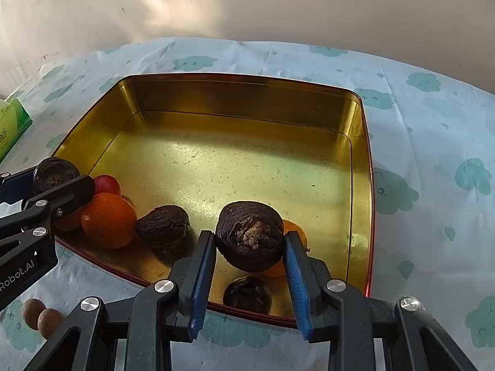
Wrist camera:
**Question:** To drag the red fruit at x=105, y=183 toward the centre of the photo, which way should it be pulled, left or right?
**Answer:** right

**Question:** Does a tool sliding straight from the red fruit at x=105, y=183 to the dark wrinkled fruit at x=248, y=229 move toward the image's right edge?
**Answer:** yes

